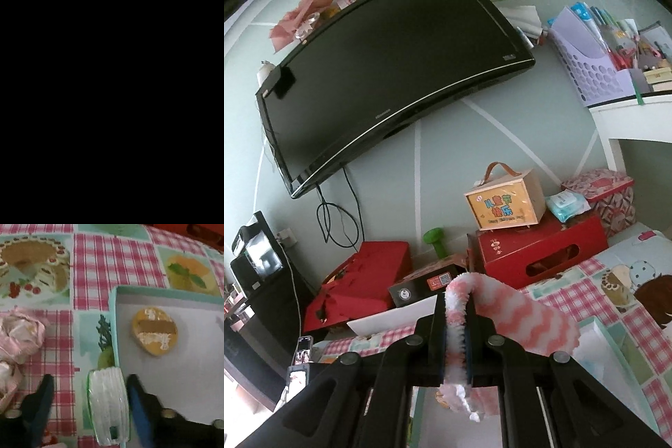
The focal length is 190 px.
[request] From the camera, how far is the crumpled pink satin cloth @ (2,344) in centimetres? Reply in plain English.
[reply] Measured from the camera, the crumpled pink satin cloth @ (2,344) is 13.2 centimeters away.
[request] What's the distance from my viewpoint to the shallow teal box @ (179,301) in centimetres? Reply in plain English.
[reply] From the lens, the shallow teal box @ (179,301) is about 21.2 centimeters away.
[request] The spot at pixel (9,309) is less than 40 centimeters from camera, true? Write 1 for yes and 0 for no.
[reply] 1
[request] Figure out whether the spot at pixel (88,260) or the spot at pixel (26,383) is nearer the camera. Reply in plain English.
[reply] Of the spot at pixel (88,260) and the spot at pixel (26,383), the one nearer the lens is the spot at pixel (26,383).
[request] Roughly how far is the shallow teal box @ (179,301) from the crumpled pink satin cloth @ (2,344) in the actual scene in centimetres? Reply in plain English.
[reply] Going straight from the shallow teal box @ (179,301) to the crumpled pink satin cloth @ (2,344) covers 19.6 centimeters.
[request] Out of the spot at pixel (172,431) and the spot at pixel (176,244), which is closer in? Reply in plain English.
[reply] Looking at the spot at pixel (172,431) and the spot at pixel (176,244), the camera sits closer to the spot at pixel (172,431).
